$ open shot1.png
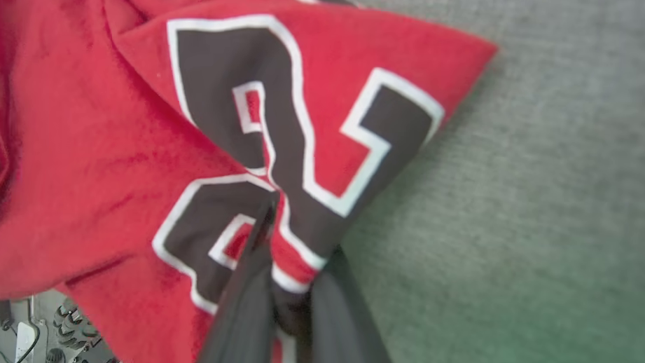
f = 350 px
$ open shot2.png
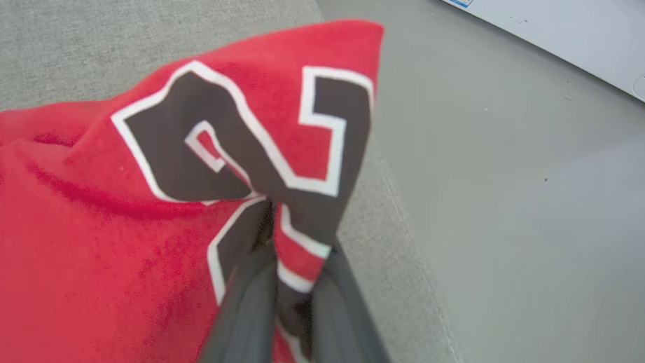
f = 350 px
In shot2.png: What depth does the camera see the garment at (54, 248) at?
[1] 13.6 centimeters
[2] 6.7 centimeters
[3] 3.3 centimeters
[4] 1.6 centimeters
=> 1
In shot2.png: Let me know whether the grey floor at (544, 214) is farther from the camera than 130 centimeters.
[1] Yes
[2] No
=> 2
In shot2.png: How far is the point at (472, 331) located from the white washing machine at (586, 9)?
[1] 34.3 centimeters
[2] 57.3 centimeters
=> 2
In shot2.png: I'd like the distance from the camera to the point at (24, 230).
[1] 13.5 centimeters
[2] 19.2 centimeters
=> 1
